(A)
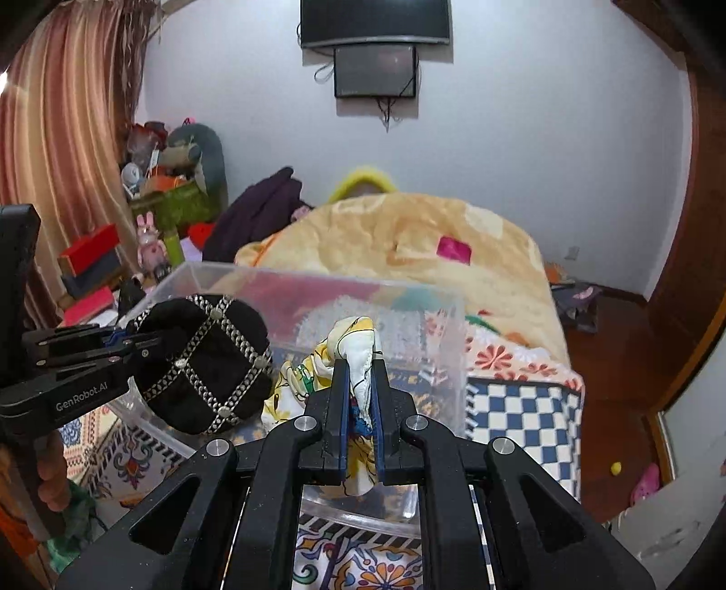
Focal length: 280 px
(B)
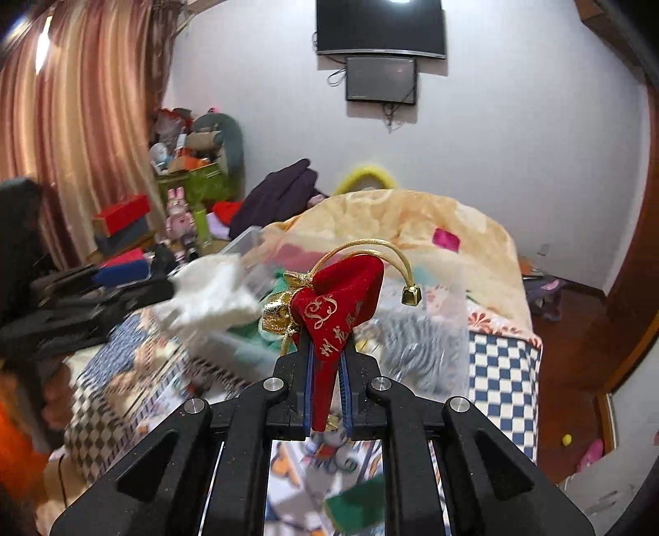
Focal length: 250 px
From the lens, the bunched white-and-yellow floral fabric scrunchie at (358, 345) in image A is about 0.120 m away.
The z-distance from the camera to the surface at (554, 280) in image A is 1.119 m.
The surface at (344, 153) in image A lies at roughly 1.341 m from the camera.
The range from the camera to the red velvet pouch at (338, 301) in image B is 0.107 m.
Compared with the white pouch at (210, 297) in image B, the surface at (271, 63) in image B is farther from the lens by 1.027 m.
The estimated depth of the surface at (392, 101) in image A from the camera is 1.116 m.
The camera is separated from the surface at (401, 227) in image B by 0.711 m.
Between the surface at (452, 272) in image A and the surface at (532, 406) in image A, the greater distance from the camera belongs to the surface at (452, 272) in image A.
